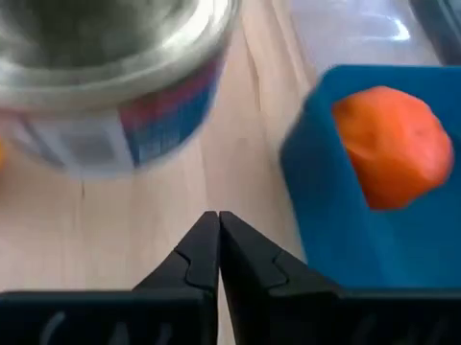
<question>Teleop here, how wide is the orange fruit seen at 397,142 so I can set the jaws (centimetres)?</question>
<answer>Just about 5.0 centimeters.</answer>
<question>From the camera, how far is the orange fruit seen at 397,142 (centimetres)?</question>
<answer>The camera is 15.2 centimeters from the orange fruit seen at 397,142.</answer>
